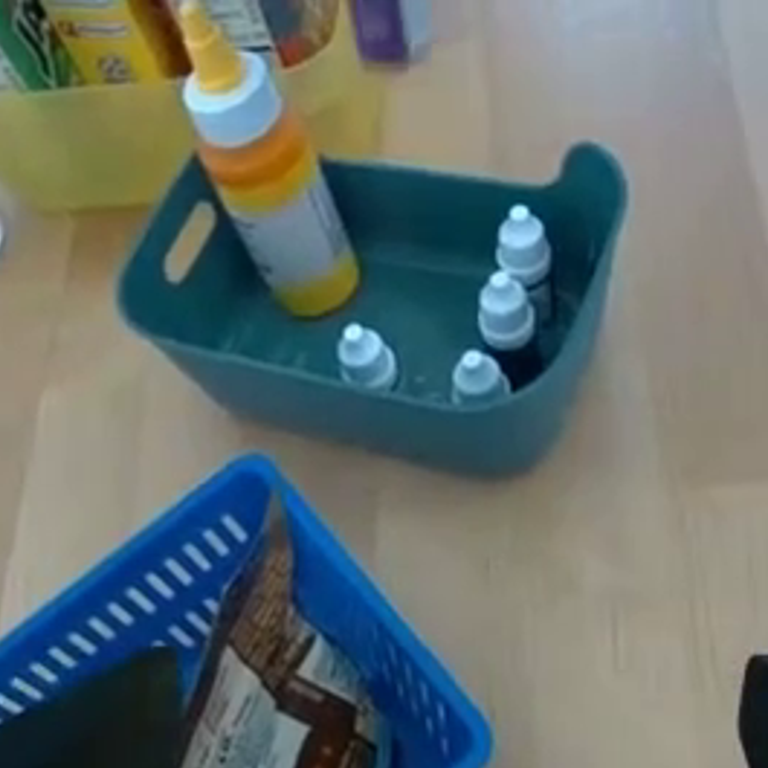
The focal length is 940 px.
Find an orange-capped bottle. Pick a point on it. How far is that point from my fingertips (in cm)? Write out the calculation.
Where the fingertips would meet: pixel (458, 692), depth ~ 11.0 cm
Orange-capped bottle: pixel (262, 175), depth ~ 30.1 cm
Ahead = object depth - fingertip depth = 30.1 - 11.0 = 19.1 cm
Right of the fingertips ~ -4.5 cm
Down from the fingertips ~ -13.3 cm
Straight-line distance = sqrt(ahead**2 + right**2 + down**2) = sqrt(19.1**2 + (-4.5)**2 + (-13.3)**2) = 23.7 cm
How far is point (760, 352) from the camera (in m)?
0.312
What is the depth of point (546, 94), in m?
0.386
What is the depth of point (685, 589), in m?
0.284
